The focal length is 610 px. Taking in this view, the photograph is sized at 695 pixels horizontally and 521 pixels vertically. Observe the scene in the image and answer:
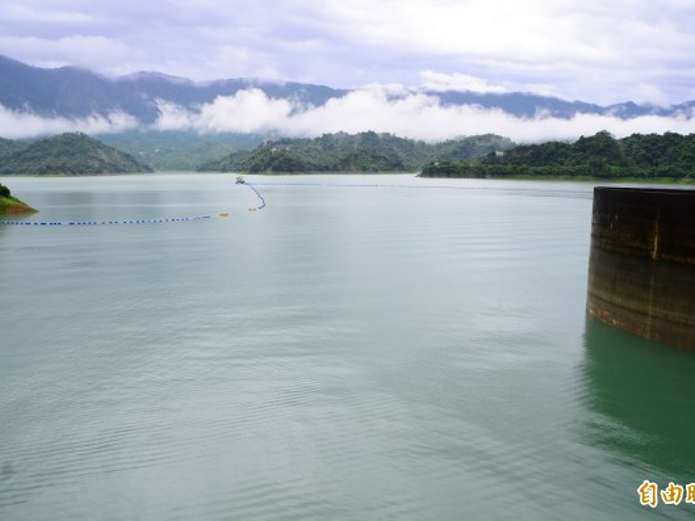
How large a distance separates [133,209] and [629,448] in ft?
201

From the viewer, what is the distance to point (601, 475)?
958cm

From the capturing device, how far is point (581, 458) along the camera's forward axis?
10.1m

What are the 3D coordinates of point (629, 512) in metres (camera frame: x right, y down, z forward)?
(4.07, 3.63, 8.68)

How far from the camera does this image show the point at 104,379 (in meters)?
13.6

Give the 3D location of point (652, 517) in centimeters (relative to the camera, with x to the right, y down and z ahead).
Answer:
(434, 367, 857)

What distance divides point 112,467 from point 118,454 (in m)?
0.43

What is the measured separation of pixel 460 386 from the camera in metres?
13.2

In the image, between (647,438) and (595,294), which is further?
(595,294)

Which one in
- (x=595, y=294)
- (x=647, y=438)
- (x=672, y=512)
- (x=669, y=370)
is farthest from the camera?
(x=595, y=294)

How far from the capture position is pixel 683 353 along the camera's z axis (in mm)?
14121

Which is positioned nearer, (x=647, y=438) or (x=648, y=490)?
(x=648, y=490)

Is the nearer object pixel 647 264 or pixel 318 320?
pixel 647 264

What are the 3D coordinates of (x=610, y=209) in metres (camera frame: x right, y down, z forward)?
(7.25, -1.41, 16.62)

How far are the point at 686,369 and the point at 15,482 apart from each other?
13.5 metres

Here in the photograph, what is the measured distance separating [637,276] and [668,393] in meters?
3.30

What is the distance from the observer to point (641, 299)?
15.2m

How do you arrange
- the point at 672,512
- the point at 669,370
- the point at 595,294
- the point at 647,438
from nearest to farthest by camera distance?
the point at 672,512 → the point at 647,438 → the point at 669,370 → the point at 595,294

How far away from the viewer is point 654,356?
47.7 ft

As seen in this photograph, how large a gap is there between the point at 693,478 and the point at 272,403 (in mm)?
7503

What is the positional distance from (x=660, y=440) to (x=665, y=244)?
5.29m

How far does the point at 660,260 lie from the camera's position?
14403 mm

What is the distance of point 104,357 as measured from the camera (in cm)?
1520
